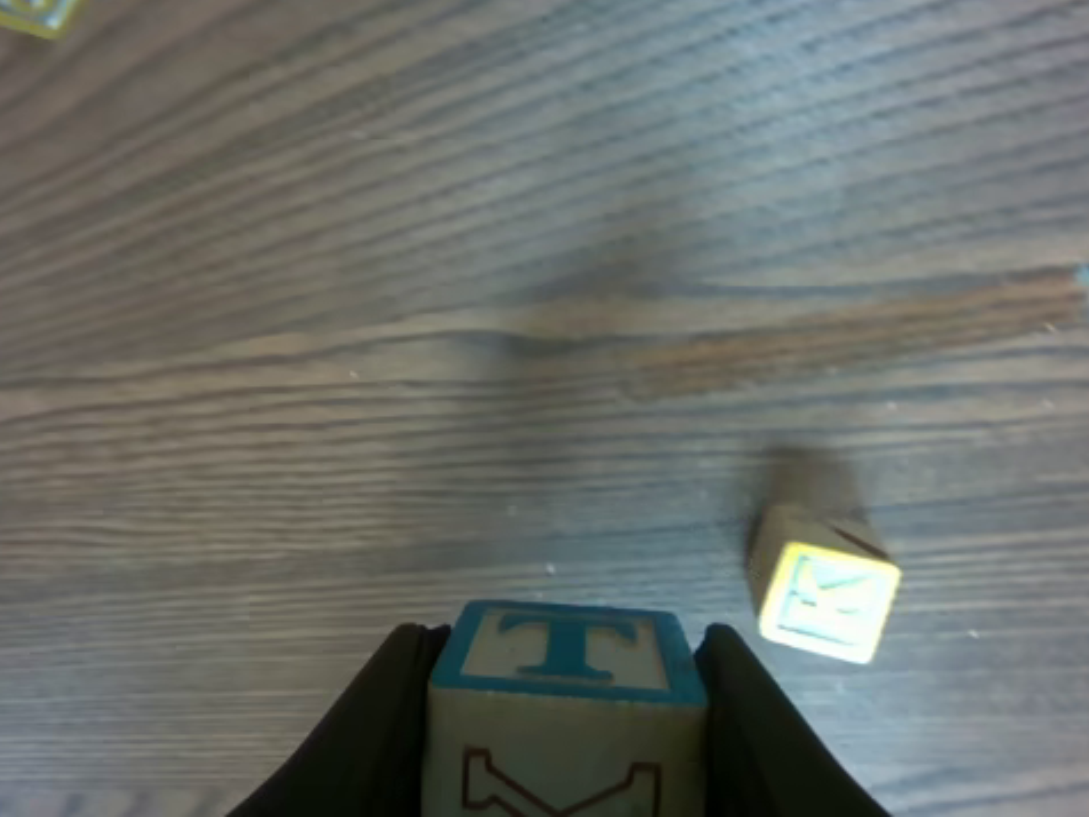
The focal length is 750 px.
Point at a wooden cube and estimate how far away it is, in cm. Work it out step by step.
Position in the image: (566, 717)
Edge pixels: (428, 709), (705, 709)
Apparent span = 705 - 428 = 277 px
Real span ≈ 2.8 cm
Distance from the camera = focal length * real span / apparent span = 750 * 2.8 / 277 = 7.6 cm
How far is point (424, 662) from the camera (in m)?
0.09
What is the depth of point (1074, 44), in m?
0.18
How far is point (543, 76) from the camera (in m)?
0.20
